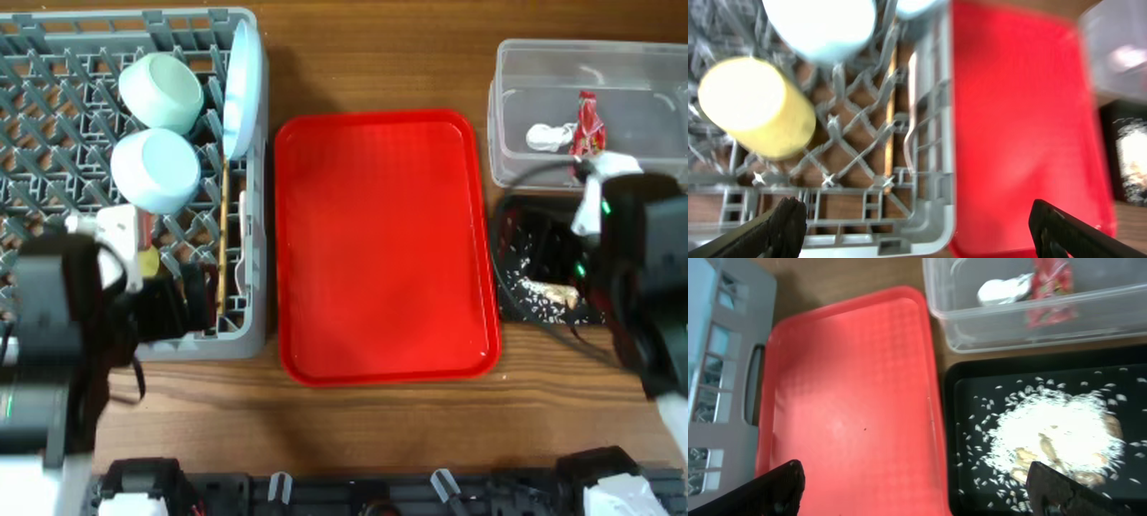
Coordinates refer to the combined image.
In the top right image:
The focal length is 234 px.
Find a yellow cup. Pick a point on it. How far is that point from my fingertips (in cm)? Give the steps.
Where the fingertips would meet: at (915, 212), depth ≈ 9.5 cm
Yellow cup: at (755, 107), depth ≈ 17.1 cm
Ahead = object depth - fingertip depth = 17.1 - 9.5 = 7.6 cm
Right of the fingertips ≈ -11.9 cm
Down from the fingertips ≈ -5.1 cm
Total distance = √(ahead² + right² + down²) = √(7.6² + (-11.9)² + (-5.1)²) = 15.0 cm
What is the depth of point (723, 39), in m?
0.27
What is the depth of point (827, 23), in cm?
21.1
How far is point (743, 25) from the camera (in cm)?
23.7
